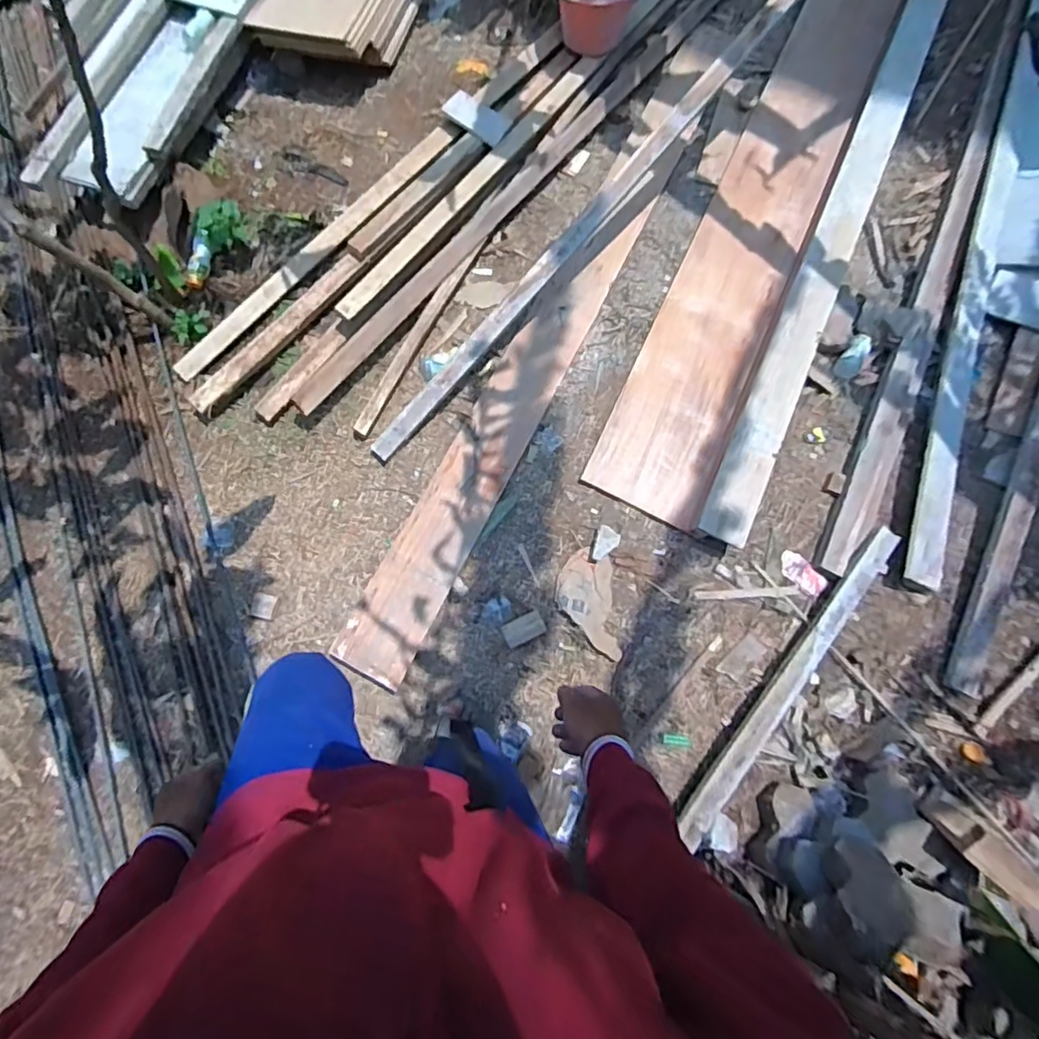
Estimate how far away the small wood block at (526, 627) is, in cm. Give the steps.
Edges: (503, 640), (543, 619)
Physical span ~ 11.2 cm
Span in the image = sqrt((543 - 503)**2 + (640 - 619)**2) = 45 px
Focal length ~ 570 px
Depth = focal length * physical span / span in the image = 570 * 11.2 / 45 = 141.9 cm
